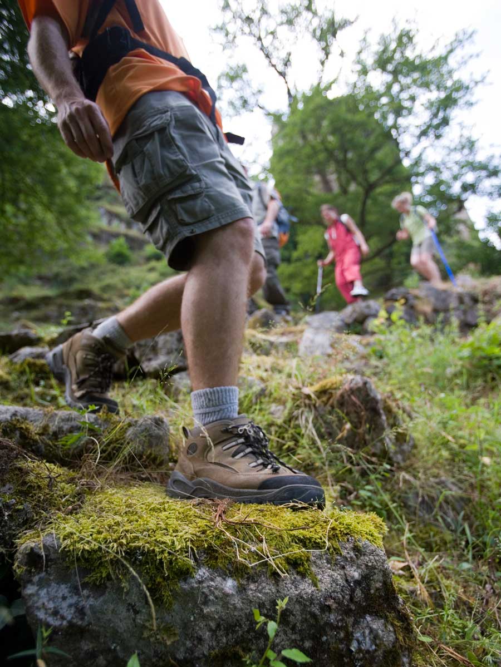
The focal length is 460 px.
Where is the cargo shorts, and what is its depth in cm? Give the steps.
Position in the image: (177, 174)
Edges: (144, 94), (263, 256)
Size in pixels = sqrt((263 - 144)^2 + (256 - 94)^2) = 201 px
Actual size ≈ 42.0 cm
Depth = focal length * actual size / size in pixels = 460 * 42.0 / 201 = 96.1 cm
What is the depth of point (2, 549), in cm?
63.1
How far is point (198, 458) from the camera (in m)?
0.880
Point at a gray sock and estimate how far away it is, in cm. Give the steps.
Position in the image: (214, 404)
Edges: (192, 410), (237, 398)
Size in pixels = sqrt((237 - 192)^2 + (410 - 398)^2) = 47 px
Actual size ≈ 9.2 cm
Depth = focal length * actual size / size in pixels = 460 * 9.2 / 47 = 90.0 cm
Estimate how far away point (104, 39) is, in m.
1.002
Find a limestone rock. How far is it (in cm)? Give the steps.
Position in the image: (360, 418)
Edges: (312, 387), (409, 449)
Size in pixels = sqrt((409 - 312)^2 + (449 - 387)^2) = 115 px
Actual size ≈ 31.2 cm
Depth = focal length * actual size / size in pixels = 460 * 31.2 / 115 = 124.8 cm
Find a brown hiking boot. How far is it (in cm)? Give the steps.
Position in the image: (237, 468)
Edges: (180, 453), (323, 489)
Size in pixels = sqrt((323 - 180)^2 + (489 - 453)^2) = 147 px
Actual size ≈ 27.0 cm
Depth = focal length * actual size / size in pixels = 460 * 27.0 / 147 = 84.5 cm
